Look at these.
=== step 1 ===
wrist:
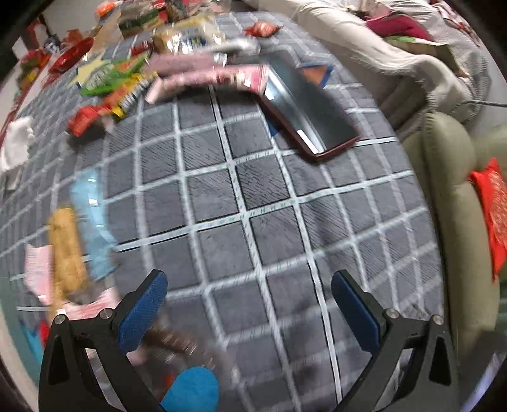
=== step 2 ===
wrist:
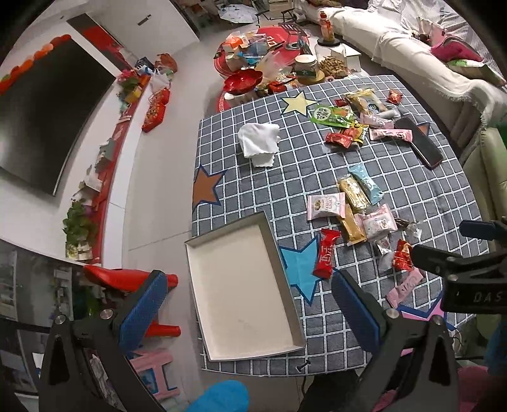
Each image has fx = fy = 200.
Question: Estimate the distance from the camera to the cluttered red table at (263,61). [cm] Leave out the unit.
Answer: 62.3

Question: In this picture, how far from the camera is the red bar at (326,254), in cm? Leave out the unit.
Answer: 33.3

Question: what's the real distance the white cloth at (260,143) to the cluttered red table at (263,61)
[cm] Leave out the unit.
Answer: 51.3

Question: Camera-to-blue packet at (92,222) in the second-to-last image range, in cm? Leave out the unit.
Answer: 11.0

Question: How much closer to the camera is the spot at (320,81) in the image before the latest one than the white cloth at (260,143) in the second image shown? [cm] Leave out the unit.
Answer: 28.5

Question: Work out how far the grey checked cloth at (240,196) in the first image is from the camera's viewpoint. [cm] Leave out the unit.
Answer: 12.6

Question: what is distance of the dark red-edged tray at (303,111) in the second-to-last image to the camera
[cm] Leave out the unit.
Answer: 13.8

